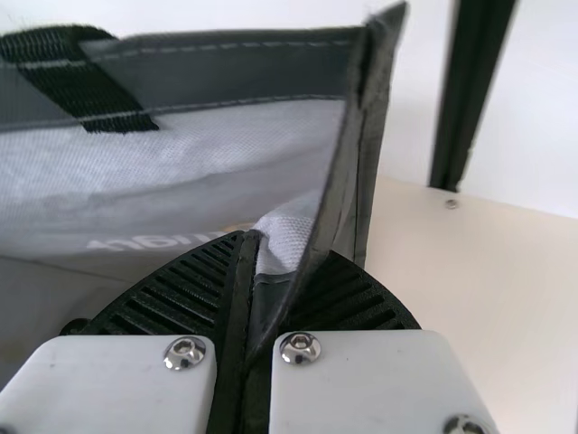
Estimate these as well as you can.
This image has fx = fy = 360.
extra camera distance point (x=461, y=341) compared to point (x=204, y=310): 30.7 cm
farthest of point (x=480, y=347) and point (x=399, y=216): point (x=399, y=216)
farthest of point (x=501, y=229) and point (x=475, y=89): point (x=501, y=229)
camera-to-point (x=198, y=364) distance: 6.3 cm
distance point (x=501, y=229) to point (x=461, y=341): 14.9 cm
